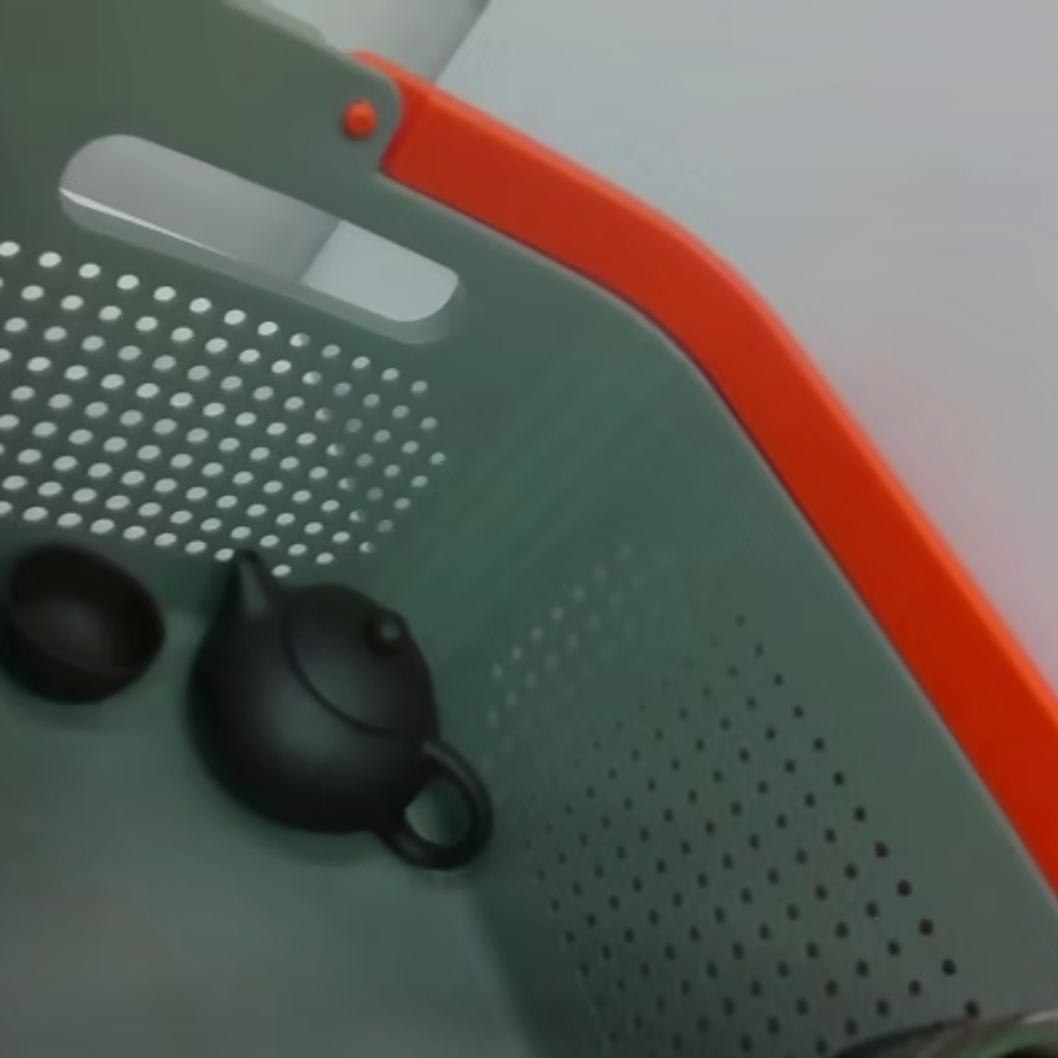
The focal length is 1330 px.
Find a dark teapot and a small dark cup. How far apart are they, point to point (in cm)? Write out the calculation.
Dark teapot: at (322, 724), depth ≈ 36.3 cm
Small dark cup: at (78, 624), depth ≈ 36.5 cm
Offset across the image ≈ 7.2 cm
Depth offset = 36.5 - 36.3 = 0.2 cm
Straight-line distance = √(offset across the image² + depth offset²) = √(7.2² + 0.2²) = 7.2 cm
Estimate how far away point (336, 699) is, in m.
0.37
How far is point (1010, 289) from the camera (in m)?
0.35
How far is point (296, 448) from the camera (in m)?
0.37
